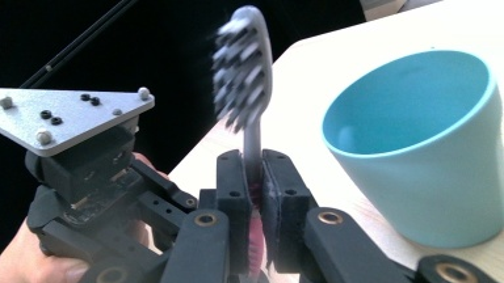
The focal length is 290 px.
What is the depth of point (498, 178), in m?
0.146
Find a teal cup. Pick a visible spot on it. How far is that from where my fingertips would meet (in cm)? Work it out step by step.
Where the fingertips would meet: pixel (247, 173), depth ≈ 11.2 cm
Teal cup: pixel (414, 181), depth ≈ 14.2 cm
Ahead = object depth − fingertip depth = 14.2 − 11.2 = 3.0 cm
Right of the fingertips ≈ 8.6 cm
Down from the fingertips ≈ 0.6 cm
Straight-line distance = √(ahead² + right² + down²) = √(3.0² + 8.6² + 0.6²) = 9.1 cm
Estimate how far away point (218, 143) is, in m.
0.536
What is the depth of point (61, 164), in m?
0.133
